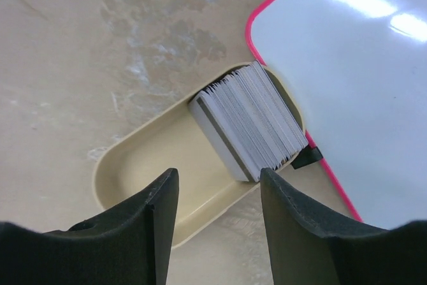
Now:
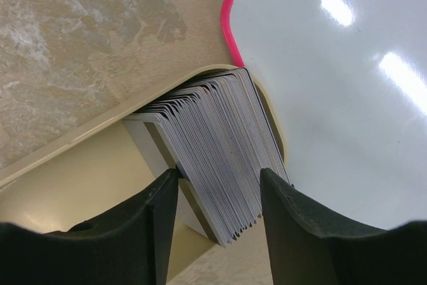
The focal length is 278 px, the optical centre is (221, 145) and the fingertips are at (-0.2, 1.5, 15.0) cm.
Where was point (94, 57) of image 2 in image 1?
[172, 75]
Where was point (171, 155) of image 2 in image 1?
[215, 120]
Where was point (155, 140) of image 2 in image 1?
[205, 112]
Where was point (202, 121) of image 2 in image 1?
[232, 95]
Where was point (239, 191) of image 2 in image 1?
[263, 141]
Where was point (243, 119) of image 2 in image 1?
[259, 91]
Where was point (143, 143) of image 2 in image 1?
[198, 116]
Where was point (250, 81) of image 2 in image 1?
[260, 67]
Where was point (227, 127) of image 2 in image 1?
[248, 97]
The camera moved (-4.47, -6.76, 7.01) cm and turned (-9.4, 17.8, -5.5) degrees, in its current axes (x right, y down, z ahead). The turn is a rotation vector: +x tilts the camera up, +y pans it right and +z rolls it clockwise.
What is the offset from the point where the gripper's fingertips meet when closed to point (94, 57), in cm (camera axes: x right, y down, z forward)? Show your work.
Same point in image 1: (172, 75)
Lens distortion: small
Corrected for the turn = (172, 75) rotated by (9.4, -17.8, 5.5) degrees = (79, 2)
Parallax in y = 2 − 57 = -55 px
Pixels from centre = 2 − 145 = -143 px
Depth = (focal length × move down − pixels from centre × move ahead) ÷ parallax = (278 × (-6.76) − (-143) × 7.01) ÷ (-55) = (-1879.28 − (-1002.43)) ÷ (-55) = -876.85 ÷ (-55) = 15.9 cm
Right of the camera = (x − centre x) × depth ÷ focal length = (94 − 221) × 15.9 ÷ 278 = -7.3 cm
Down from the camera = (y − centre y) × depth ÷ focal length = (57 − 145) × 15.9 ÷ 278 = -5.0 cm
From the fingertips = (right, down, depth) − fingertips = (-7.3, -5.0, 15.9) − (-0.2, 1.5, 15.0) = (-7.1, -6.5, 0.9) cm
Would closing now pinch that exact spot? no
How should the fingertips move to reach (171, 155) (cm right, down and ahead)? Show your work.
Same point in image 1: (215, 120)
Lens distortion: small
Corrected for the turn = (215, 120) rotated by (9.4, -17.8, 5.5) degrees = (129, 65)
Parallax in y = 65 − 155 = -90 px
Pixels from centre = 65 − 145 = -80 px
Depth = (focal length × move down − pixels from centre × move ahead) ÷ parallax = (278 × (-6.76) − (-80) × 7.01) ÷ (-90) = (-1879.28 − (-560.8)) ÷ (-90) = -1318.48 ÷ (-90) = 14.6 cm
Right of the camera = (x − centre x) × depth ÷ focal length = (171 − 221) × 14.6 ÷ 278 = -2.6 cm
Down from the camera = (y − centre y) × depth ÷ focal length = (155 − 145) × 14.6 ÷ 278 = 0.5 cm
From the fingertips = (right, down, depth) − fingertips = (-2.6, 0.5, 14.6) − (-0.2, 1.5, 15.0) = (-2.4, -1.0, -0.4) cm
Would closing now pinch that exact spot? maybe
